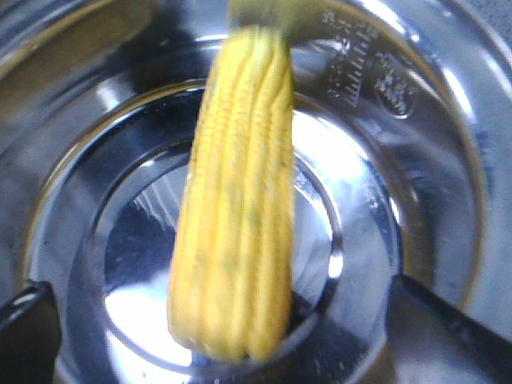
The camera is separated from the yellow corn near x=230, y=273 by 138mm.
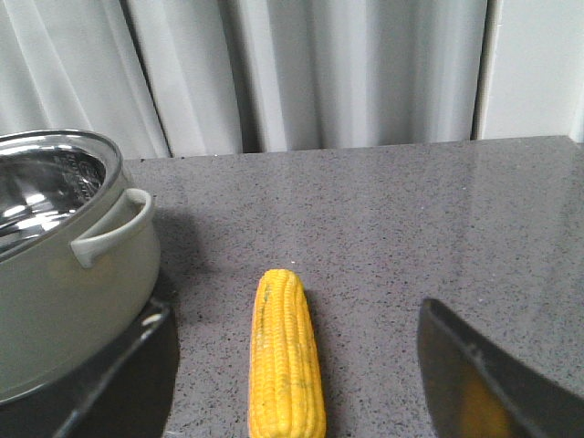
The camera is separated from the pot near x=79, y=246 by 310mm.
